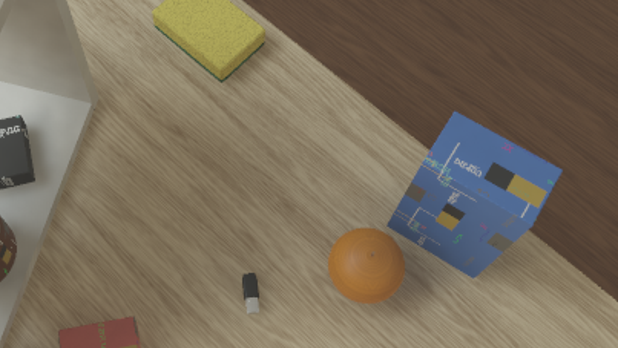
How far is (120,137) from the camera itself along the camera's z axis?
0.840 metres

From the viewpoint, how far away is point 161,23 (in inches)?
34.33

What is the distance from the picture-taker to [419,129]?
1810mm

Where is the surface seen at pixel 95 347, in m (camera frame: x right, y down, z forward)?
(-0.202, 0.165, 0.724)

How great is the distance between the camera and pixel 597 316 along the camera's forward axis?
0.816 m

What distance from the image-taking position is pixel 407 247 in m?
0.824

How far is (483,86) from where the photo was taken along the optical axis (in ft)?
6.125

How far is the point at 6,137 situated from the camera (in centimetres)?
78.1

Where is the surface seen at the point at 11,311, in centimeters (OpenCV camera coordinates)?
(-29.3, 13.7, 74.2)

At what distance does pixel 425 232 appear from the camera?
788mm

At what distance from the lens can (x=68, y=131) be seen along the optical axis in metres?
0.820

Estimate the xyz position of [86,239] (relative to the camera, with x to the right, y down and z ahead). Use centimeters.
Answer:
(-23.2, 7.0, 79.3)
